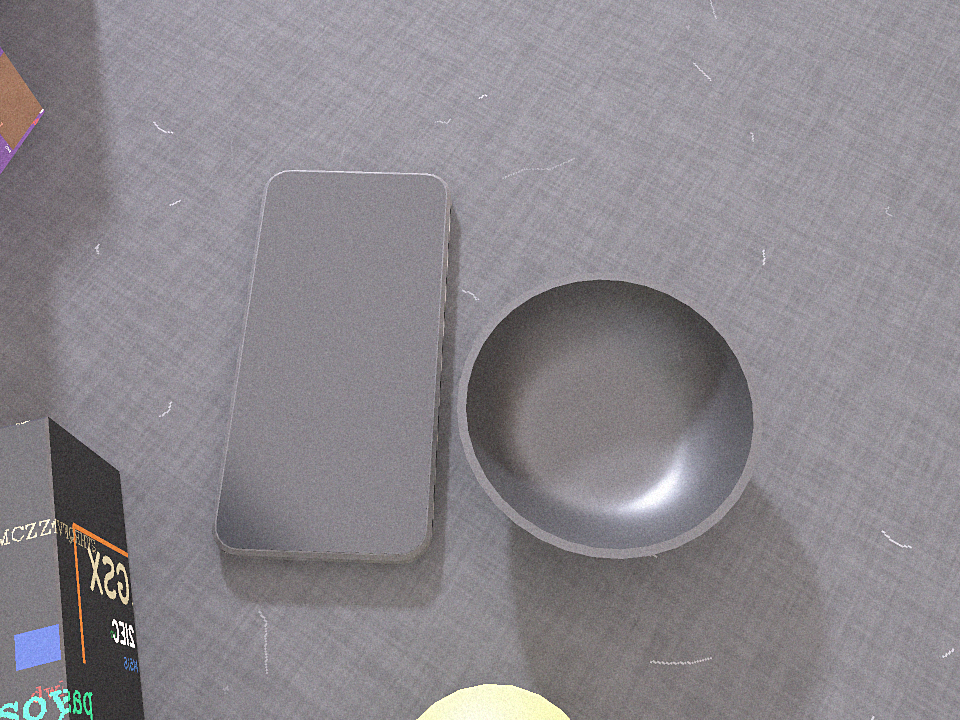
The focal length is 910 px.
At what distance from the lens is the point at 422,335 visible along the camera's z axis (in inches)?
13.33

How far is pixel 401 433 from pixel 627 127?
16.6 cm

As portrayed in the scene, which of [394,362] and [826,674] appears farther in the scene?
[394,362]

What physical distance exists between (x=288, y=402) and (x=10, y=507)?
98 mm

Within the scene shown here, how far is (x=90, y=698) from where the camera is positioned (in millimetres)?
256

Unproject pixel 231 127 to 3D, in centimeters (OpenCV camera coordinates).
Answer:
(-10.6, -9.9, 38.7)

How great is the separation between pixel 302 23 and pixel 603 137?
0.480ft

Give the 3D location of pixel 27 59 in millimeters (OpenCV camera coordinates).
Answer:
(-200, -133, 402)

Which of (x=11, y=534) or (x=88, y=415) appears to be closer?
(x=11, y=534)

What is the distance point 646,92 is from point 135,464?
25.7 cm

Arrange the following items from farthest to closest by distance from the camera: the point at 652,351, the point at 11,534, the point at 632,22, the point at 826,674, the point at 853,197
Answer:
the point at 632,22 > the point at 853,197 > the point at 652,351 > the point at 826,674 > the point at 11,534

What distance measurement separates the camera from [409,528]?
0.310m

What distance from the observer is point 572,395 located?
33.3 cm

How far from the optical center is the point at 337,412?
1.072 feet

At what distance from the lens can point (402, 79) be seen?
397 mm

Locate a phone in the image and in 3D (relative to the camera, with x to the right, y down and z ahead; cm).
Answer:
(338,371), at (-5.2, 0.4, 33.3)

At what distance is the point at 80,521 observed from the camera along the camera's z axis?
27.9cm

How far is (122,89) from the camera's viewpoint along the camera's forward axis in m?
0.395
